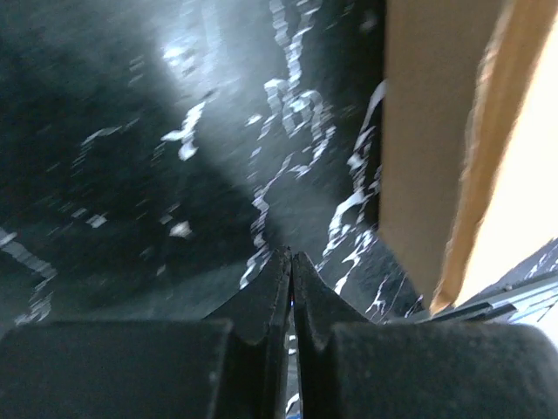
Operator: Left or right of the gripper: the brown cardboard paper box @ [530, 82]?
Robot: right
